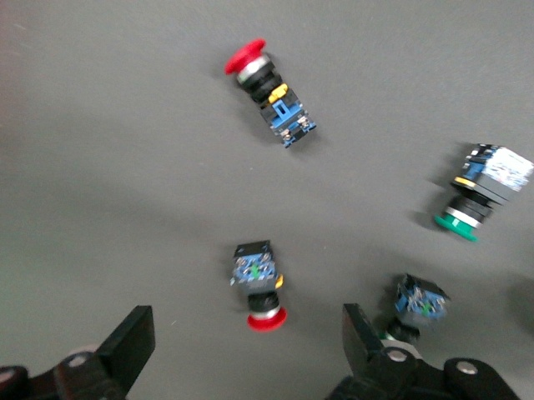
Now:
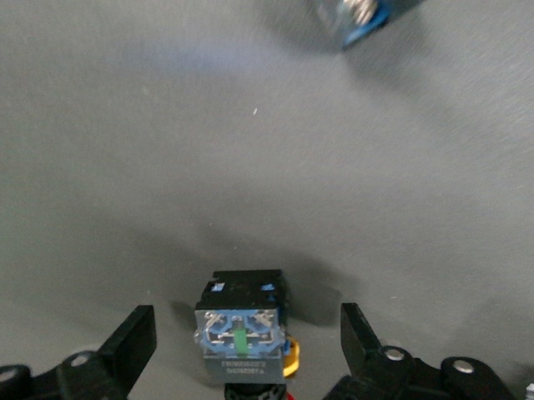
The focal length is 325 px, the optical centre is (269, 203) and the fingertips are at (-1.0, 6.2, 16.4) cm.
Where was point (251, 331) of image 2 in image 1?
[259, 265]
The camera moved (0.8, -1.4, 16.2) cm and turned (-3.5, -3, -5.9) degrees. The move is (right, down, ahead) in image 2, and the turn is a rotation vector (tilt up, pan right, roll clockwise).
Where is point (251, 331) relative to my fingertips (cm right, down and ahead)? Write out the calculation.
Same point in image 1: (259, 265)
Lens distortion: small
Without the rotation = (259, 265) rotated by (3.5, 3, 5.9) degrees = (271, 244)
Shift in y = 244 - 331 = -87 px
Pixels from centre = 244 - 203 = 41 px
Depth = (focal length * move down - pixels from centre * move ahead) / shift = (325 * (-1.4) - 41 * 16.2) / (-87) = (-455 - 664.2) / (-87) = -1119.2 / (-87) = 12.9 cm
Right of the camera = (x - centre x) * depth / focal length = (251 - 269) * 12.9 / 325 = -0.7 cm
Down from the camera = (y - centre y) * depth / focal length = (331 - 203) * 12.9 / 325 = 5.1 cm
Offset = (right, down, depth) - fingertips = (-0.7, 5.1, 12.9) - (-1.0, 6.2, 16.4) = (0.3, -1.1, -3.5) cm
Would the fingertips close on that exact spot? maybe
